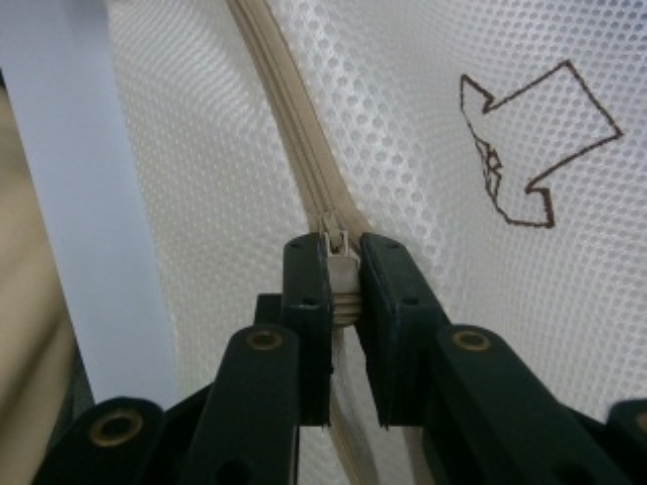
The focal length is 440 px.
Give the pixel coordinates of a brown outline drawing. Answer 'n/a' if you can't see it. Answer: column 532, row 142
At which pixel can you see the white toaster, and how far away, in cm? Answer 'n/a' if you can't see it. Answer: n/a
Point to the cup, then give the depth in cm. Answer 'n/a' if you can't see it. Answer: n/a
